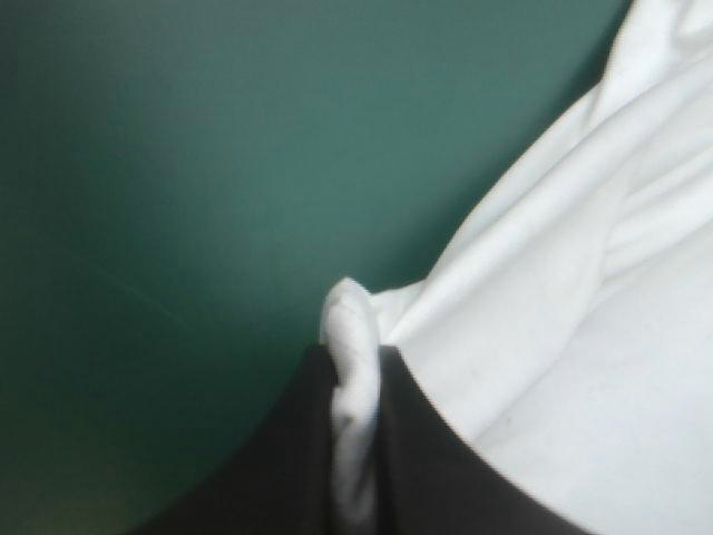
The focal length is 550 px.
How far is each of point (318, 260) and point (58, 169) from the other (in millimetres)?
150

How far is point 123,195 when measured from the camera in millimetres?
307

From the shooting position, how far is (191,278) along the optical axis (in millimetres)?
305

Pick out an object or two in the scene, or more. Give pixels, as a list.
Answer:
- T-shirt (579, 333)

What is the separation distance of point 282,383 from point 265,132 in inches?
5.65

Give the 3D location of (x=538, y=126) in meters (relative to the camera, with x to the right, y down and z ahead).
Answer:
(0.115, -0.070, 0.341)

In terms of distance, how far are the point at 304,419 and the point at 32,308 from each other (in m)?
0.263

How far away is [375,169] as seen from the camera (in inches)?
12.81

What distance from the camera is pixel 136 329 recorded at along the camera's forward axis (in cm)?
29.8

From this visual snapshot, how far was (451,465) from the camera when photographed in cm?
7.3

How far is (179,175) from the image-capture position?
312mm

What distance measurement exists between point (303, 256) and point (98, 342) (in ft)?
0.386

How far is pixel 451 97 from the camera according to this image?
0.336 meters

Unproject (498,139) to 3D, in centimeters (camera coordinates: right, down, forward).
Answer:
(8.9, -6.1, 33.7)

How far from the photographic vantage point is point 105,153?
30.8 centimetres
